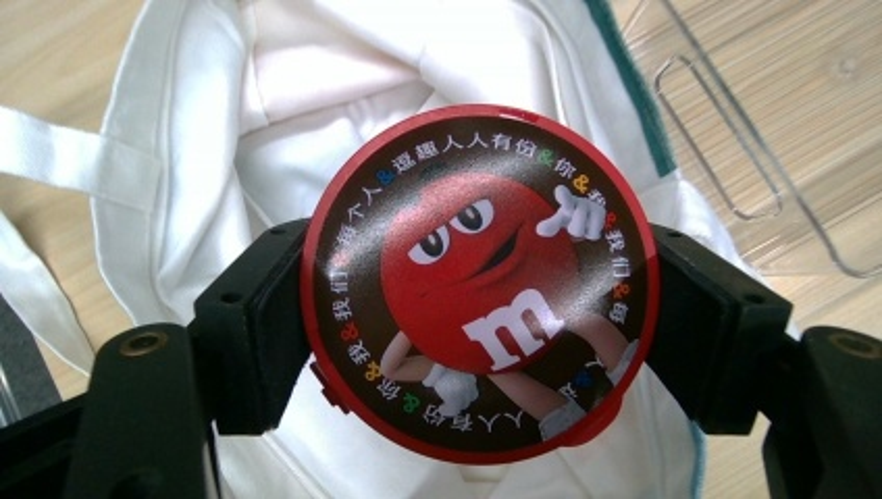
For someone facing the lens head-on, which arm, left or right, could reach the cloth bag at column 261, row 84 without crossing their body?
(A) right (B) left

(A) right

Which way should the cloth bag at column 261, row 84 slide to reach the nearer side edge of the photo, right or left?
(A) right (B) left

(B) left

